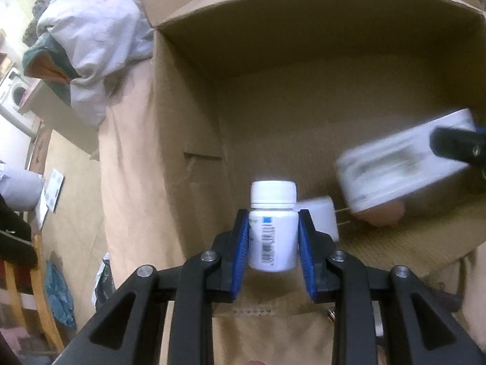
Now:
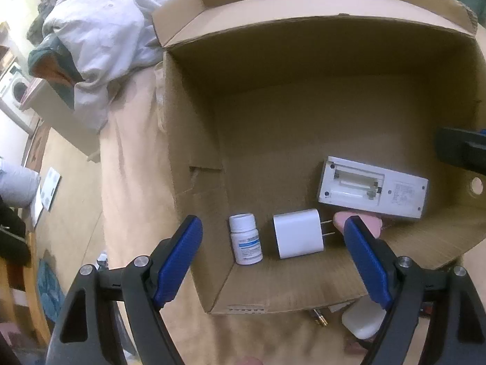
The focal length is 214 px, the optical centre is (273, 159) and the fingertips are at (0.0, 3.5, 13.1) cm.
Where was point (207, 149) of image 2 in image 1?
[205, 135]
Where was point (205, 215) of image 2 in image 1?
[205, 206]
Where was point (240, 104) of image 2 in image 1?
[241, 87]
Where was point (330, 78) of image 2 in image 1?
[336, 58]
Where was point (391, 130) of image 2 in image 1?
[402, 110]
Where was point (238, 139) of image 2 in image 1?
[240, 124]
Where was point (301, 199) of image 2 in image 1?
[310, 186]
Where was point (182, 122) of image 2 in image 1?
[176, 105]
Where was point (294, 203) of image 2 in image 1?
[302, 190]
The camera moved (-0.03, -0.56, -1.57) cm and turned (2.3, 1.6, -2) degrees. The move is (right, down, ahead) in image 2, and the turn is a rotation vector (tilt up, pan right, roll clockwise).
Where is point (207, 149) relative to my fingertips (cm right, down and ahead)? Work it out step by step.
Same point in image 1: (205, 135)
Lens distortion: small
With the camera's turn undone = (205, 135) rotated by (-2.3, -1.6, 2) degrees = (199, 141)
Shift in x = 199 − 207 = -8 px, too small to triangulate
Depth ≈ 17.9 cm
Right of the camera ≈ -5.7 cm
Down from the camera ≈ -0.8 cm
Offset = (right, down, depth) − fingertips = (-5.7, -0.8, 17.9) − (0.0, 3.5, 13.1) = (-5.7, -4.3, 4.8) cm
Between the fingers? no
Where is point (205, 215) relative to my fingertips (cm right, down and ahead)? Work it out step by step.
Same point in image 1: (205, 206)
Lens distortion: too large to triangulate
Depth ≈ 14.8 cm
Right of the camera ≈ -5.0 cm
Down from the camera ≈ 4.1 cm
Offset = (right, down, depth) − fingertips = (-5.0, 4.1, 14.8) − (0.0, 3.5, 13.1) = (-5.0, 0.6, 1.7) cm
Between the fingers? no
